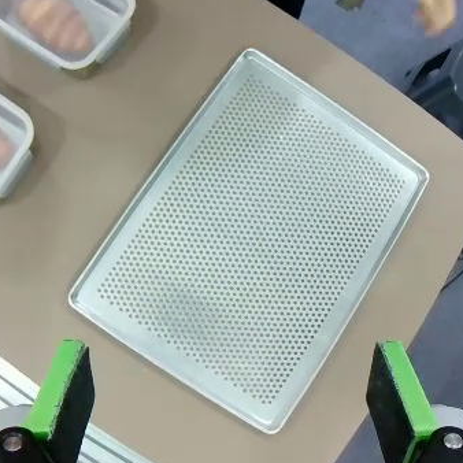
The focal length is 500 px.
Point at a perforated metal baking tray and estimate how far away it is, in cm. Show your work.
Position in the image: (232, 276)
Edges: (167, 371), (344, 110)
Size in pixels = sqrt((344 - 167)^2 + (371 - 110)^2) = 315 px
Actual size: about 40.6 cm
Distance = focal length * actual size / size in pixels = 500 * 40.6 / 315 = 64.4 cm
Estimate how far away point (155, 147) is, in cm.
61.7
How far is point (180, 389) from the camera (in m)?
0.579
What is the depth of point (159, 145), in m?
0.618
